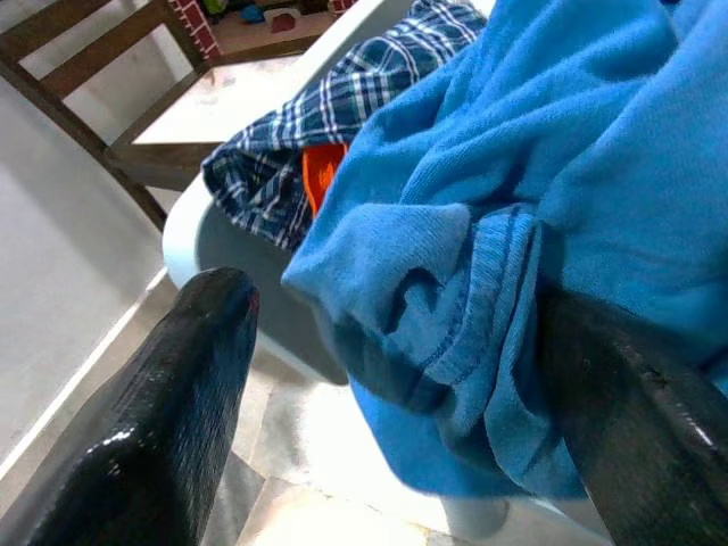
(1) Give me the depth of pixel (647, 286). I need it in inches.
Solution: 3.4
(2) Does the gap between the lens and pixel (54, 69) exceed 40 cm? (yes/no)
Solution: Yes
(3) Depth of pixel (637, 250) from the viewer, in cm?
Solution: 8.4
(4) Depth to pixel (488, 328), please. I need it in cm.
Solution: 8.7
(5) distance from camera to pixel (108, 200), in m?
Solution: 1.001
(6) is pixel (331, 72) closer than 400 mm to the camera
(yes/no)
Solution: Yes
